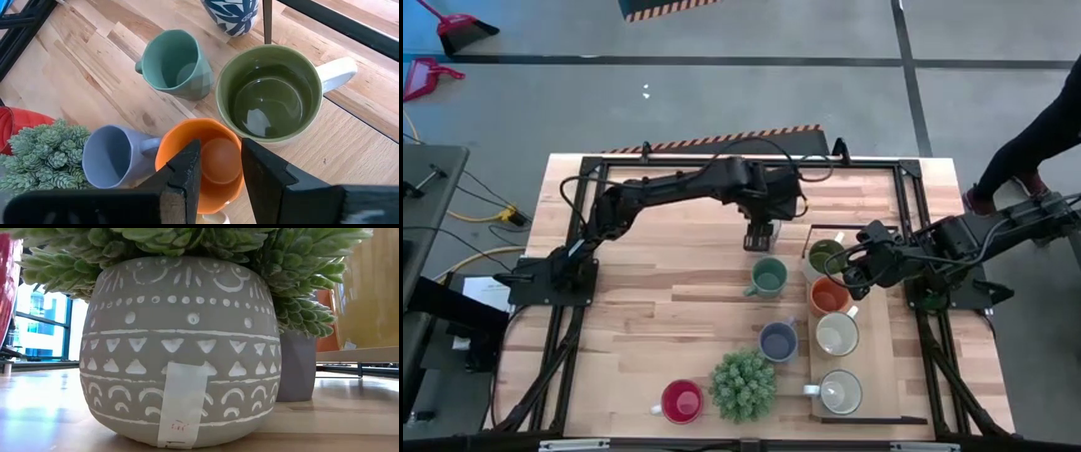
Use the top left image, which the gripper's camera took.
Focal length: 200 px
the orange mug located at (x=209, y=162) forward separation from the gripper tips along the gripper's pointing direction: 0.138 metres
